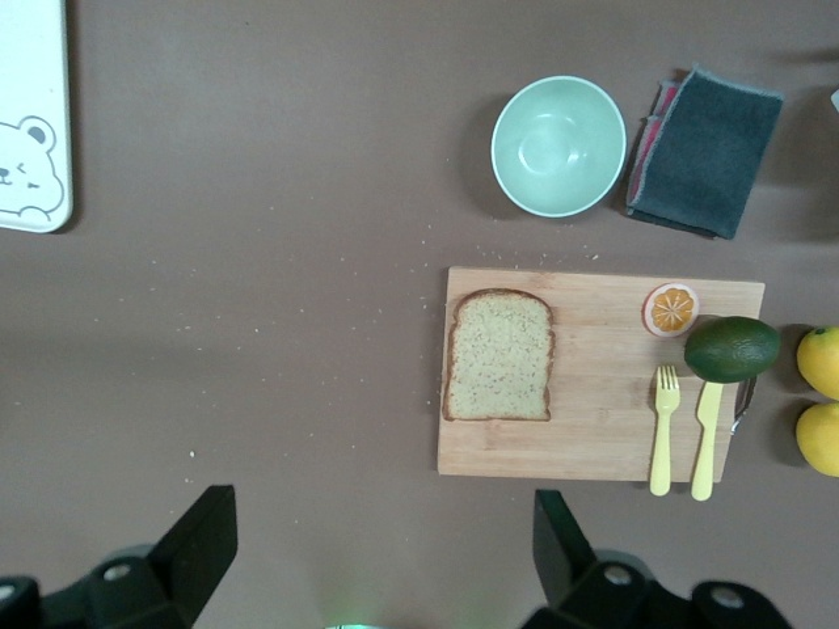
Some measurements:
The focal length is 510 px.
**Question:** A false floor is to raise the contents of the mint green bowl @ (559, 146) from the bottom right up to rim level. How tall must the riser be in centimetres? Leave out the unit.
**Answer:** 4.2

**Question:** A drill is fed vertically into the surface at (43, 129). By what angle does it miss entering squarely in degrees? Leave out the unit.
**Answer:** 1

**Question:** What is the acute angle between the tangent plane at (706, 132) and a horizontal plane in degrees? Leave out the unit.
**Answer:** 4

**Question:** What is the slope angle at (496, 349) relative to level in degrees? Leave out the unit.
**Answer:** 4

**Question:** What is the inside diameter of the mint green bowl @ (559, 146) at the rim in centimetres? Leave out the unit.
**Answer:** 10.7

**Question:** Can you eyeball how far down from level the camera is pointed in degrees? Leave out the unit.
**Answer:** 75

